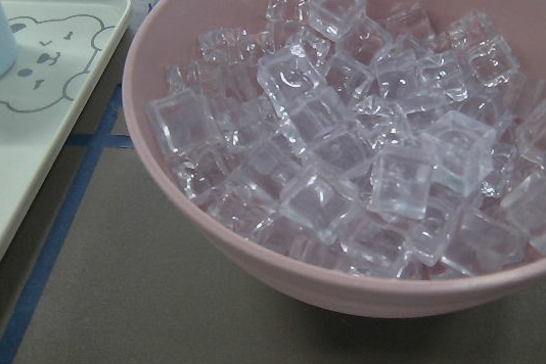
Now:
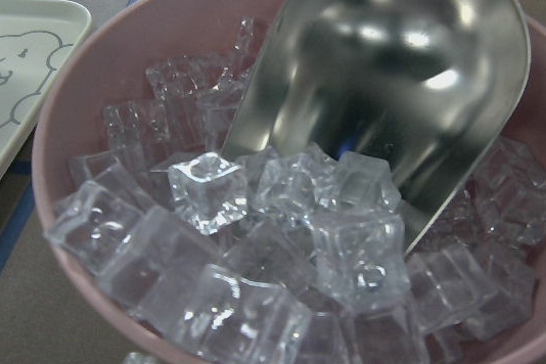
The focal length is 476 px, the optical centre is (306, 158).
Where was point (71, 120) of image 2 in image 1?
[141, 80]
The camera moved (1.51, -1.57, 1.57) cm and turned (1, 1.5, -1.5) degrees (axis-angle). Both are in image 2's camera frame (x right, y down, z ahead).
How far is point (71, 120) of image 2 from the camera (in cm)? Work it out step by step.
Same point in image 1: (141, 80)
Lens distortion: small
Corrected for the turn = (141, 80) rotated by (-1, -1.5, 1.5) degrees = (129, 83)
Disparity in x = 129 − 71 = 58 px
Pixels from centre = 129 − 306 = -177 px
Depth = (focal length × move right − pixels from centre × move ahead) ÷ disparity = (476 × 1.51 − (-177) × 1.57) ÷ 58 = (718.76 − (-277.89)) ÷ 58 = 996.65 ÷ 58 = 17.2 cm
